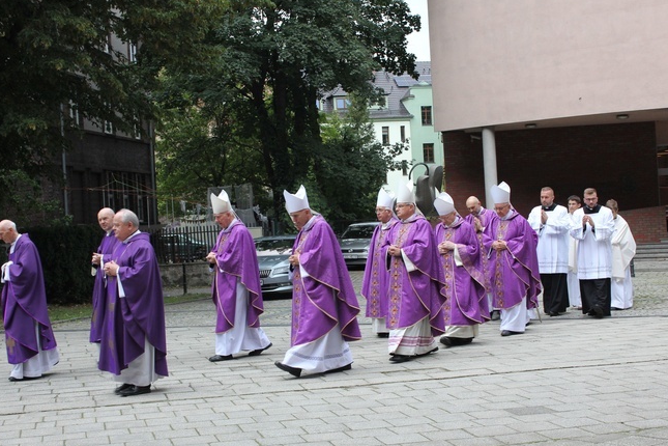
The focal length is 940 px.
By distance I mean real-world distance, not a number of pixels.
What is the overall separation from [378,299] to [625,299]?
4.83m

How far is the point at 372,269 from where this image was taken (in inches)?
539

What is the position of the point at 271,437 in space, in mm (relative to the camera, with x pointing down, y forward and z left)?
(1576, 6974, 458)

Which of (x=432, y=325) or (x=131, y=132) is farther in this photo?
(x=131, y=132)

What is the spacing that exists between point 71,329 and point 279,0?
1666 cm

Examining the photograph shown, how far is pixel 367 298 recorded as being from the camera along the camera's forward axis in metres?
14.0

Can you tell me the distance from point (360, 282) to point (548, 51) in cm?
962

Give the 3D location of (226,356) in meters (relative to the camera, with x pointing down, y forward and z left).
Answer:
(1.64, 11.62, 1.32)

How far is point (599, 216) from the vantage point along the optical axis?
15064mm

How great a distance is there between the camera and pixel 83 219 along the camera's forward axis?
112 feet

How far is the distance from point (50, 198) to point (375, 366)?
2312 cm

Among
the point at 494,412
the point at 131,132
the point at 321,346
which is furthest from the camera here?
the point at 131,132

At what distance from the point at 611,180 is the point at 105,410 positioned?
91.1 feet

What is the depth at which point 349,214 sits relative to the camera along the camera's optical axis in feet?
118

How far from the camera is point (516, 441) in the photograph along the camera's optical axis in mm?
6523

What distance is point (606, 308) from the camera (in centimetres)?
1448

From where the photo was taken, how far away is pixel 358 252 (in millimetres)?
31392

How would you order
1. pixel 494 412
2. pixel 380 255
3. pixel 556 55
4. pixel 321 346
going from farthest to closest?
1. pixel 556 55
2. pixel 380 255
3. pixel 321 346
4. pixel 494 412

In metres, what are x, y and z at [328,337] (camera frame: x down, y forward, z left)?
(1.20, 9.96, 0.05)

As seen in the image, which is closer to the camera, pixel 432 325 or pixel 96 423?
pixel 96 423

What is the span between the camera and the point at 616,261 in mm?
15786

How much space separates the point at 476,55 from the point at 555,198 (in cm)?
668

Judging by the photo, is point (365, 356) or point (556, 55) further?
point (556, 55)
